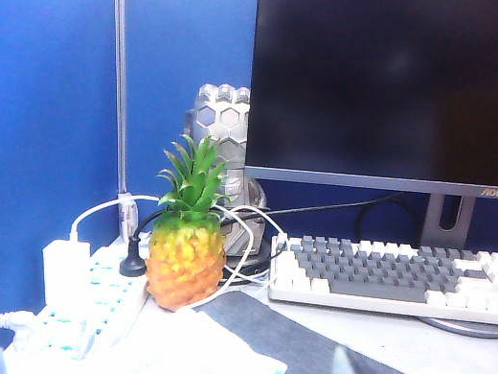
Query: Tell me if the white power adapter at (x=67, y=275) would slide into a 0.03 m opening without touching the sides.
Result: no
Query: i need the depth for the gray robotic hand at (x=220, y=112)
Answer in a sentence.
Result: It's roughly 0.614 m from the lens.
